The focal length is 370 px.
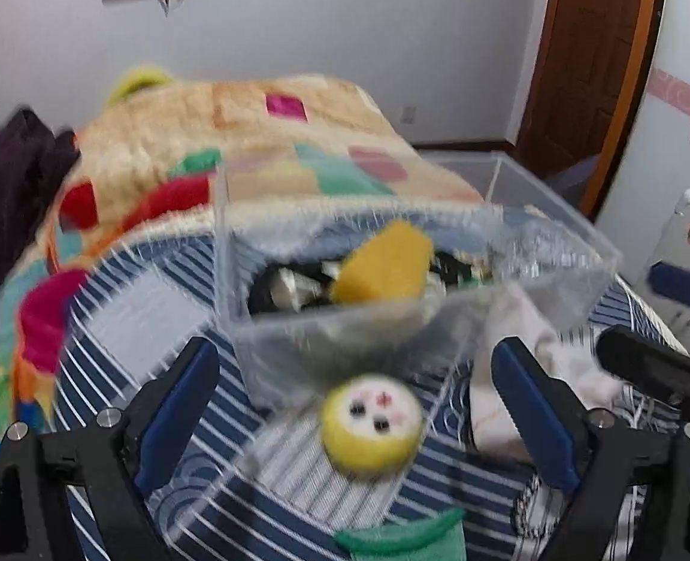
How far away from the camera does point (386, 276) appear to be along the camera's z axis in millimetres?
177

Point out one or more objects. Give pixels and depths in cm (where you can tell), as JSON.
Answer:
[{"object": "clear plastic box", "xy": [548, 238]}, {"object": "patchwork fleece blanket", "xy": [248, 136], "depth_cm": 57.0}, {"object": "yellow sponge", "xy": [383, 268], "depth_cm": 18.1}, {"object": "wooden door", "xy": [590, 34], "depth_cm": 131.0}, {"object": "dark garment", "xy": [6, 178]}]

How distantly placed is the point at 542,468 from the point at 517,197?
27.5cm

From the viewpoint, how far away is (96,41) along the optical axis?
3.013 feet

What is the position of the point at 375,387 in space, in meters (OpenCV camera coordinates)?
(0.014, 0.049, 0.164)

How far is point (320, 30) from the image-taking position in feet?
4.22

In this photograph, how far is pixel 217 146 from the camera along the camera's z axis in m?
0.54

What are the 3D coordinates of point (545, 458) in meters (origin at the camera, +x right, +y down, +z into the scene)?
(0.046, 0.044, 0.071)

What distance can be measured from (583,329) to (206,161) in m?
0.53

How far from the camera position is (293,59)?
1332mm

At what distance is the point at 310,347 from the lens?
0.16 m

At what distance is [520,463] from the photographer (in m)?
0.17

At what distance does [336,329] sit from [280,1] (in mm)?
1503

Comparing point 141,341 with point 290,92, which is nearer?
point 141,341

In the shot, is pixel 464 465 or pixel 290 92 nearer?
pixel 464 465

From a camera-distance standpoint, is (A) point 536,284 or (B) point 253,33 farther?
(B) point 253,33

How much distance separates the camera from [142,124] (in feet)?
1.91

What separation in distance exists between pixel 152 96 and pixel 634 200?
1.50 metres
